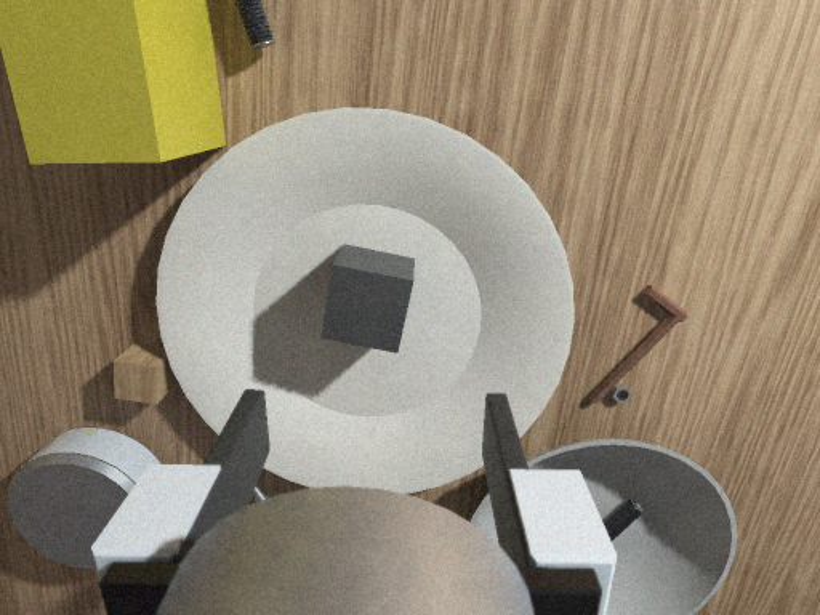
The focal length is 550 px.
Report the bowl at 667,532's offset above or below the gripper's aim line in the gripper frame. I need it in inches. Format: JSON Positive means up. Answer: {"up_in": -6.7}
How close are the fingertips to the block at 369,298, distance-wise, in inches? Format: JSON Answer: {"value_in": 4.2}
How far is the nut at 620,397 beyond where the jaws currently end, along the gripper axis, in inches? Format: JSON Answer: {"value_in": 5.6}
